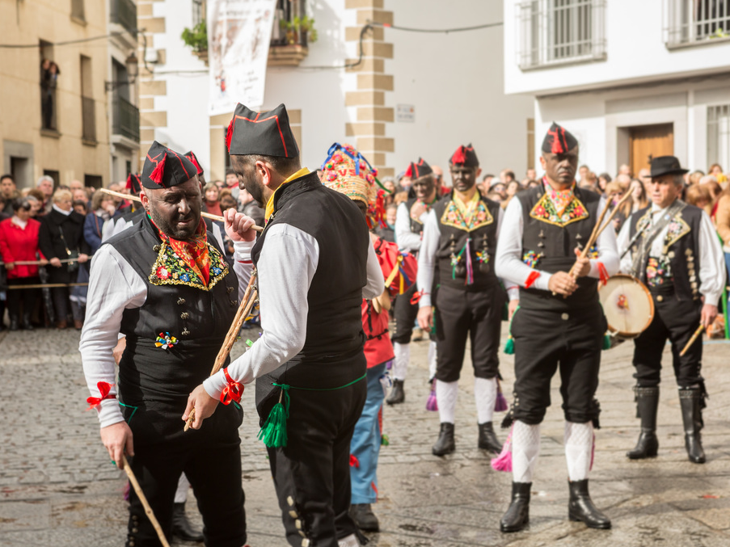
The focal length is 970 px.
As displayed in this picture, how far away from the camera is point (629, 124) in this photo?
19.5m

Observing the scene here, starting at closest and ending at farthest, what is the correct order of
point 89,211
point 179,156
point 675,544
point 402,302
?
point 179,156, point 675,544, point 402,302, point 89,211

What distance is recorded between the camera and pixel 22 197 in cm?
1528

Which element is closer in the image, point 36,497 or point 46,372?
point 36,497

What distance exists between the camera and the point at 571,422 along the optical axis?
5408 mm

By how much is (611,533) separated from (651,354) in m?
2.05

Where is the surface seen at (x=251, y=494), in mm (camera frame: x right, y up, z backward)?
(-709, -1379, -6049)

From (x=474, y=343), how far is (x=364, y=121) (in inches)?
544

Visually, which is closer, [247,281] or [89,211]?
[247,281]

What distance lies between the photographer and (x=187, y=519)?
215 inches

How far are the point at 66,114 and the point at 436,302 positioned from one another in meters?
24.0

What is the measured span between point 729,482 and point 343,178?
3.17 meters

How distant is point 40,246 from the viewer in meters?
15.0

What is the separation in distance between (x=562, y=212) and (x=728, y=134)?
14.0 metres

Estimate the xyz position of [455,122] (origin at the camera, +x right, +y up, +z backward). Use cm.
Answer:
(201, 335, -2148)

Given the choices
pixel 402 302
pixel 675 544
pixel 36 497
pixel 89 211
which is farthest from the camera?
pixel 89 211

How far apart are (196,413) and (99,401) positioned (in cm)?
52

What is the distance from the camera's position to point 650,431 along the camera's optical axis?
267 inches

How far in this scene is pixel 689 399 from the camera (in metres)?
6.79

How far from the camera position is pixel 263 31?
1948 cm

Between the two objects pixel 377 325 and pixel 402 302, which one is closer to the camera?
pixel 377 325

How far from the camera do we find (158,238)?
3995 mm

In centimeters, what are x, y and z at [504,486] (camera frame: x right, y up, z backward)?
(89, -136, -615)
